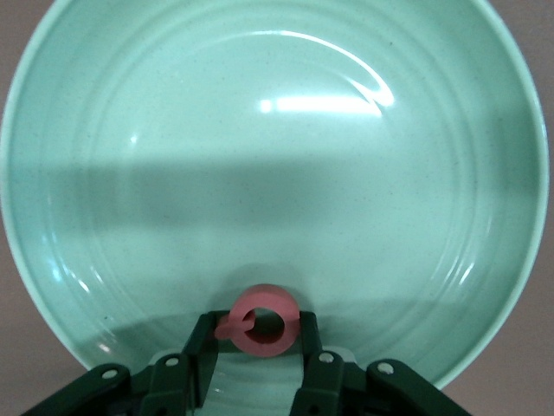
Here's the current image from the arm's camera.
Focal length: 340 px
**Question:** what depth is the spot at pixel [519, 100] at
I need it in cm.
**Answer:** Close to 11.7 centimeters.

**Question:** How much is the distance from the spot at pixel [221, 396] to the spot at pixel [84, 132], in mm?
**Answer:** 130 millimeters or so.

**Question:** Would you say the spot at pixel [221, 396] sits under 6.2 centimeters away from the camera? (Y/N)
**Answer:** N

